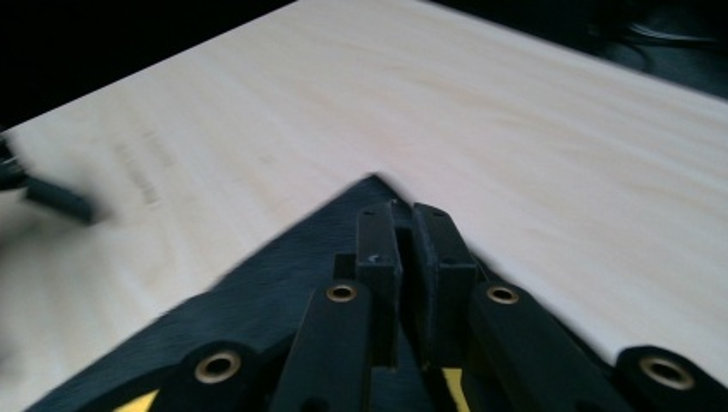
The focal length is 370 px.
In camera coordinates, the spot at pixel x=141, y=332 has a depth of 190 millimeters.
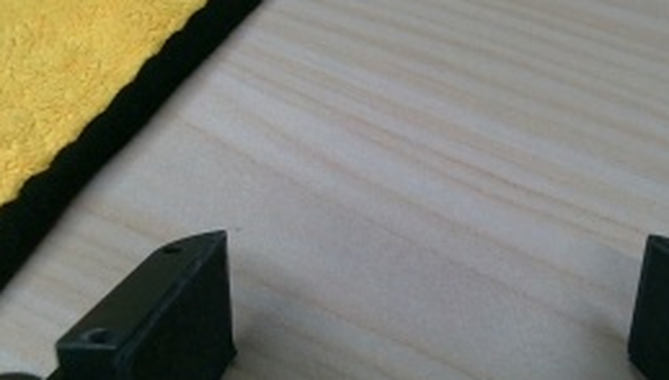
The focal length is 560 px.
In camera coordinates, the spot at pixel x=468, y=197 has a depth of 119 millimeters.
